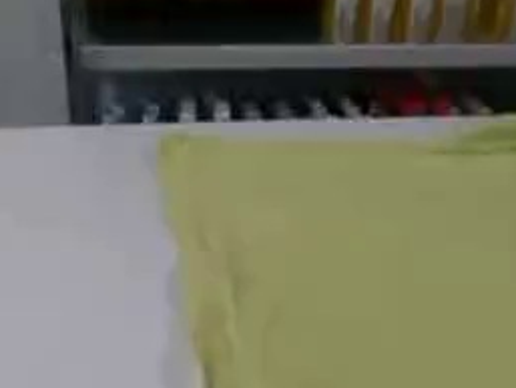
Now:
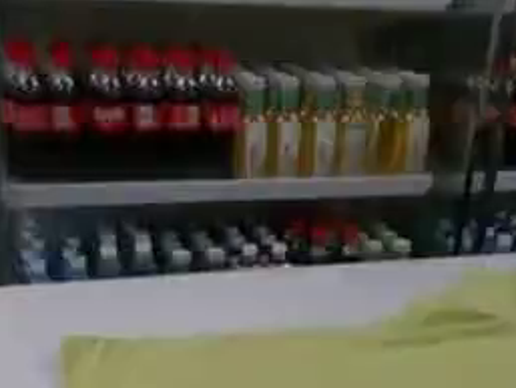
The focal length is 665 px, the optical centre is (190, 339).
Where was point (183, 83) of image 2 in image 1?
out of view
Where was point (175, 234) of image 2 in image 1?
[256, 103]
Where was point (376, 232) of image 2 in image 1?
[470, 108]
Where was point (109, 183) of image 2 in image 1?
[191, 46]
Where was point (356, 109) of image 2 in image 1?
out of view
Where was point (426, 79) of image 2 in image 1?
out of view
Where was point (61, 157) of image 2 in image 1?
[143, 18]
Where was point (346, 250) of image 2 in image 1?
hidden
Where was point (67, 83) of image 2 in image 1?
out of view
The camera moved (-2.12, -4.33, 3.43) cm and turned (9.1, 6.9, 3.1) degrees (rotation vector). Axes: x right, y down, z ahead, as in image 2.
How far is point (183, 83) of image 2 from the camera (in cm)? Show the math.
In image 1: out of view, so can't triangulate
Depth ≈ 123.6 cm
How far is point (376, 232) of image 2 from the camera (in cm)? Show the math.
In image 1: (470, 108)
Lens distortion: small
With the camera's turn undone = (470, 108) rotated by (-9.1, -6.9, -3.1) degrees = (362, 216)
Parallax in y = 216 − 232 = -16 px
Pixels from centre = 216 − 339 = -123 px
Depth = (focal length × move down − pixels from centre × move ahead) ÷ parallax = (665 × (-4.33) − (-123) × 3.43) ÷ (-16) = (-2879.45 − (-421.89)) ÷ (-16) = -2457.56 ÷ (-16) = 153.6 cm
